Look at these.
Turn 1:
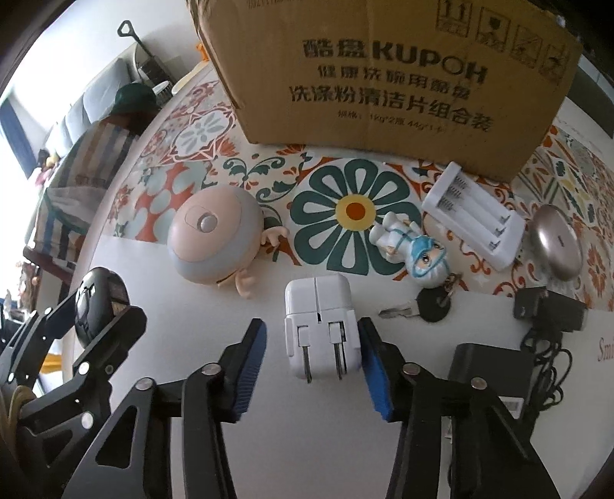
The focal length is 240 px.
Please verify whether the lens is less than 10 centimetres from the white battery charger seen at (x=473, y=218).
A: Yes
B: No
B
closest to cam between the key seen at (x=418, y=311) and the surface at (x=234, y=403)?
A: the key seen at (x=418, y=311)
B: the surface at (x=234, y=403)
B
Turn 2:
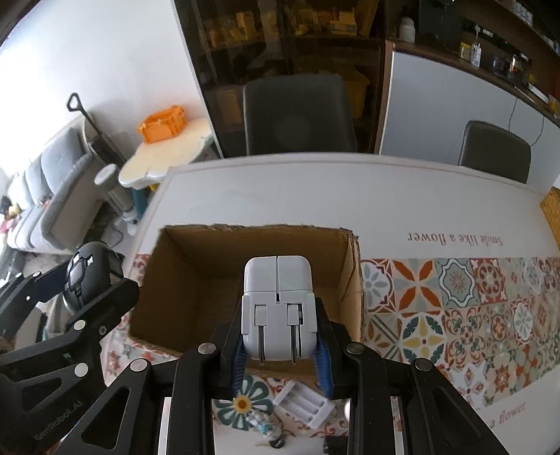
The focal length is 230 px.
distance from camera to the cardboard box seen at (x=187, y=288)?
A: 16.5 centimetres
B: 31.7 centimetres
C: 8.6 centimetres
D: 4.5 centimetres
B
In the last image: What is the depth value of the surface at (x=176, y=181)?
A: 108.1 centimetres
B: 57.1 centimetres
B
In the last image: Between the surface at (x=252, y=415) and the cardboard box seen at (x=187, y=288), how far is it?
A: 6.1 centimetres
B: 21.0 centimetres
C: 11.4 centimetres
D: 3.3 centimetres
B
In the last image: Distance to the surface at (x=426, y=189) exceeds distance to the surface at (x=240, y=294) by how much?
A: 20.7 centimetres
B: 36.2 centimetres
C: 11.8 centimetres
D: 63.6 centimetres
C
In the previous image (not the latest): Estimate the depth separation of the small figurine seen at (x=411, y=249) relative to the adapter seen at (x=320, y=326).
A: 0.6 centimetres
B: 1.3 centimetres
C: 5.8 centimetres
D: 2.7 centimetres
D
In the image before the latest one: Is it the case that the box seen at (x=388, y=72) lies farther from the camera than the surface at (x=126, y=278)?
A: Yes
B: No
B
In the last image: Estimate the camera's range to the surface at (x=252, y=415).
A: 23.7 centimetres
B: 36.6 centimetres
A
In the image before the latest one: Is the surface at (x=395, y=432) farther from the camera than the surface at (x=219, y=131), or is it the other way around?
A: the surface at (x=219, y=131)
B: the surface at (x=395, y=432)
A
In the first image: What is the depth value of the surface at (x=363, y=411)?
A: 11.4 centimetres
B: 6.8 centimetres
A
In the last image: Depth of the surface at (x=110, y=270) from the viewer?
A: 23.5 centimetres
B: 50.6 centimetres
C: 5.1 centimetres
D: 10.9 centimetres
D
